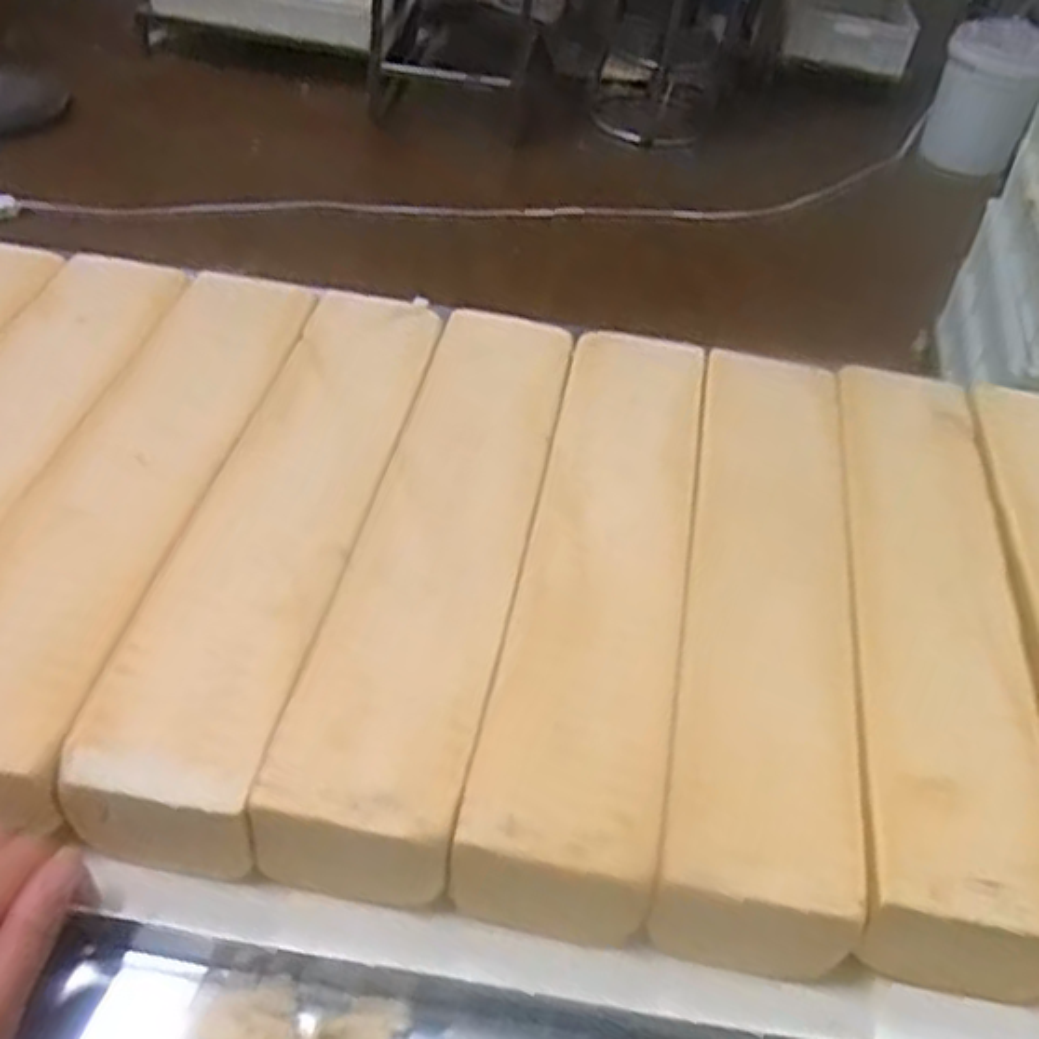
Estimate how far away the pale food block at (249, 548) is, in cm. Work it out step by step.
Endpoints: (344, 291), (139, 863)
Real size ≈ 29.7 cm
Size in pixels = sqrt((344 - 139)^2 + (863 - 291)^2) = 608 px
Focal length ≈ 1100 px
Distance = focal length * real size / size in pixels = 1100 * 29.7 / 608 = 53.7 cm
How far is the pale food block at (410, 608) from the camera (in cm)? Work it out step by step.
Endpoints: (478, 312), (339, 896)
Real size ≈ 29.5 cm
Size in pixels = sqrt((478 - 339)^2 + (896 - 312)^2) = 600 px
Distance = focal length * real size / size in pixels = 1100 * 29.5 / 600 = 54.1 cm
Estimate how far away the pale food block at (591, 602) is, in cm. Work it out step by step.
Endpoints: (657, 340), (537, 933)
Real size ≈ 29.7 cm
Size in pixels = sqrt((657 - 537)^2 + (933 - 340)^2) = 605 px
Distance = focal length * real size / size in pixels = 1100 * 29.7 / 605 = 54.0 cm
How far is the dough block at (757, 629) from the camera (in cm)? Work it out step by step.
Endpoints: (816, 367), (749, 973)
Real size ≈ 29.6 cm
Size in pixels = sqrt((816 - 749)^2 + (973 - 367)^2) = 610 px
Distance = focal length * real size / size in pixels = 1100 * 29.6 / 610 = 53.4 cm
